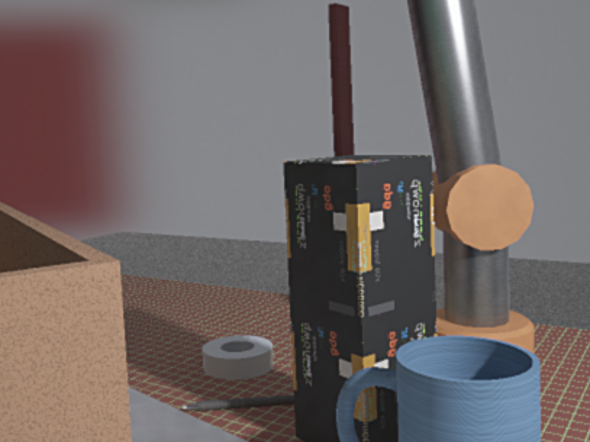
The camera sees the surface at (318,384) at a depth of 452 millimetres.
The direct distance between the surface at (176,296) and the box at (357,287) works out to 519 millimetres.
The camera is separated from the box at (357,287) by 411 millimetres.
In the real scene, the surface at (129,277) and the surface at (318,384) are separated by 622 millimetres, point to point.
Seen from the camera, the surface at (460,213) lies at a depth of 575 millimetres.
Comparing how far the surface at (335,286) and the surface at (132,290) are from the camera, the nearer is the surface at (335,286).
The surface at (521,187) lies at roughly 576 millimetres from the camera.
